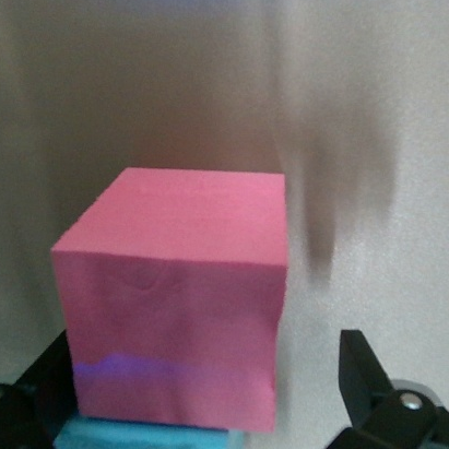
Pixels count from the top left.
Rotate the picture so its left edge becomes the top. Is the pink block at (172, 266) now above or below the light blue block at (82, 433)? below
Which of the light blue block at (82, 433) or the pink block at (172, 266) survives longer if the picture is cropped upward from its bottom? the pink block
If a gripper meant to grasp the rightmost of the light blue block at (82, 433) or the pink block at (172, 266) in the image slipped onto the other one, which did it end up grasping? the light blue block
If fog creeps into the image from the top edge, which of the pink block at (172, 266) or the light blue block at (82, 433) is swallowed first? the pink block
